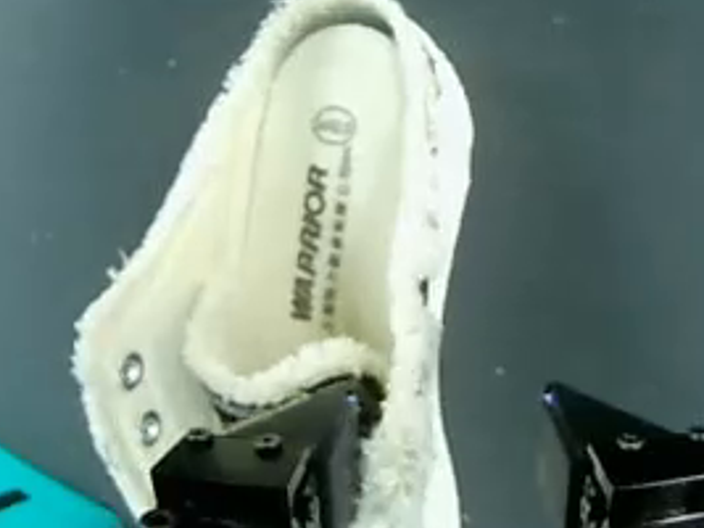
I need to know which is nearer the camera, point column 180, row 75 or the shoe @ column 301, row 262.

shoe @ column 301, row 262

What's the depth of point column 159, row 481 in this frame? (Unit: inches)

3.2

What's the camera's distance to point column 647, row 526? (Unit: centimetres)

6.8

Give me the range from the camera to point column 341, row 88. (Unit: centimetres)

16.4

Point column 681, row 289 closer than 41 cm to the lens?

yes

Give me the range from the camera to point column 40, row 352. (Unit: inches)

10.6

